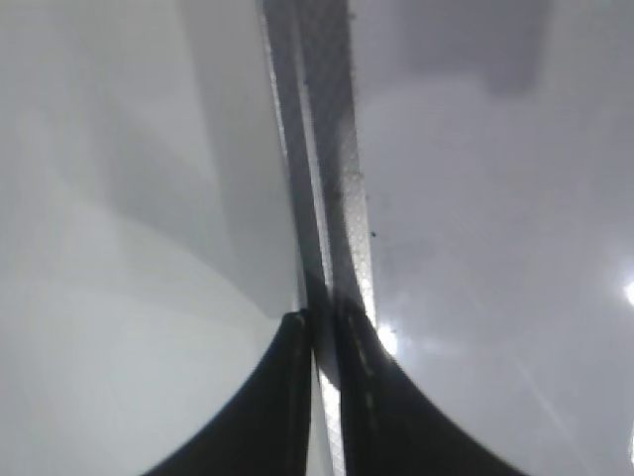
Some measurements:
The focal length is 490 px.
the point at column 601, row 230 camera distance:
6 inches
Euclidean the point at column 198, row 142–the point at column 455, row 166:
3 inches
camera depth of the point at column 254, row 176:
5 inches
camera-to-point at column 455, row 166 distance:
5 inches
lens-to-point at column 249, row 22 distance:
4 inches
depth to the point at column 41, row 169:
5 inches
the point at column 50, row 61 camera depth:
4 inches
